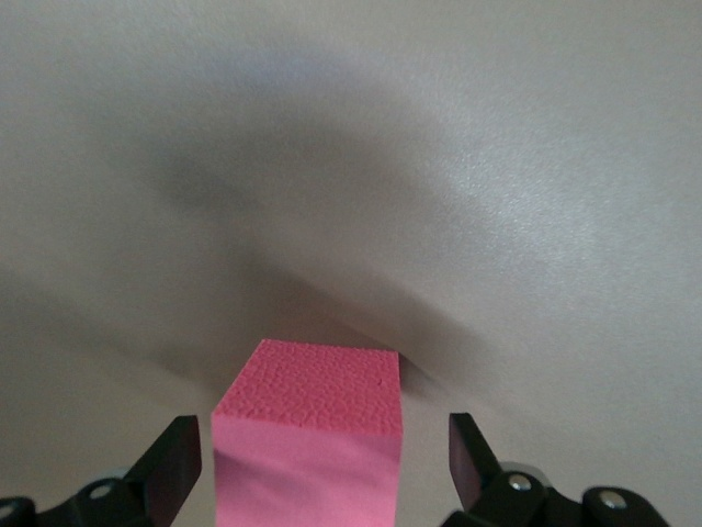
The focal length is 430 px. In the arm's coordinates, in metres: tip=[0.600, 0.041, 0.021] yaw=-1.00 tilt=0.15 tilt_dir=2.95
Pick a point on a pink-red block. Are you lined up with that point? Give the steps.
Pink-red block: at (312, 428)
Spot straight below the gripper: (325, 419)
Gap right in the image ≈ 0.003 m
Gap up in the image ≈ 0.022 m (measured in the arm's xy plane; from this camera angle, the point appears below the landing spot)
Image right, in the arm's axes = (cos(yaw), sin(yaw)) = (cos(-1.00), sin(-1.00)) = (0.540, -0.841)
Image up, in the arm's axes = (-sin(yaw), cos(yaw)) = (0.841, 0.540)
Move = gap right × image right + gap up × image up = 0.003 × (0.540, -0.841) + 0.022 × (0.841, 0.540) = (0.020, 0.009) m
New position = tip + move = (0.600, 0.041) + (0.020, 0.009) = (0.620, 0.050) m
Length of the move = √(0.020² + 0.009²) = 0.022 m
Lined up (within 0.02 m)? 0.022 ≥ 0.02, so no
